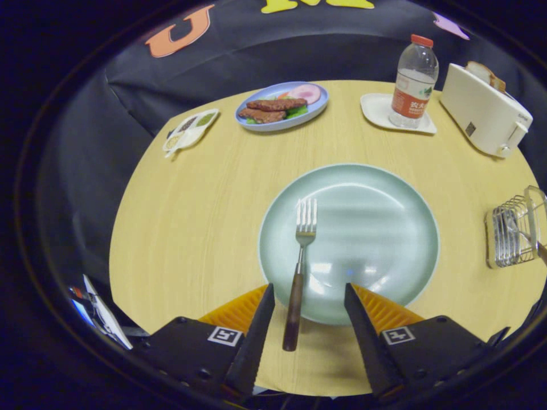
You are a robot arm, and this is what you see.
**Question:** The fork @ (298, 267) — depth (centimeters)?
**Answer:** 18.1 cm

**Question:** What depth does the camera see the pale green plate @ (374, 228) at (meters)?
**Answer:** 0.190 m

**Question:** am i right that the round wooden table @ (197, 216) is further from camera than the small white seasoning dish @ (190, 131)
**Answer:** no

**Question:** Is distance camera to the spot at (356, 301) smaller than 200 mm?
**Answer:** yes

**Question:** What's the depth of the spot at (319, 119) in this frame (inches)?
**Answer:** 12.6 in

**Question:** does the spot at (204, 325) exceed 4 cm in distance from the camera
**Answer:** yes

